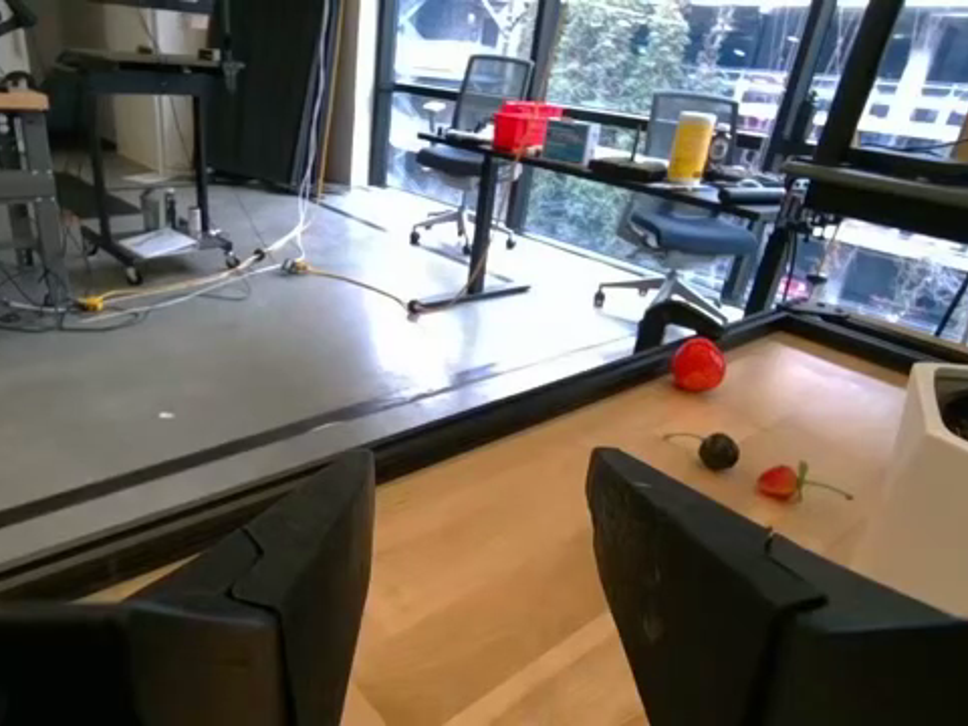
What is the lateral distance, with direction, from the gripper tips to the strawberry at (x=789, y=480)? Roughly is fine. Answer in a sentence.
Laterally, the strawberry at (x=789, y=480) lies away from the gripper tips by 9 in to the right.
By how much should the gripper move forward to bring its tips level with the strawberry at (x=789, y=480)? Roughly is fine. Answer in a sentence.
Along the gripper's pointing direction, the strawberry at (x=789, y=480) lies ahead of the fingertips by 11 in.
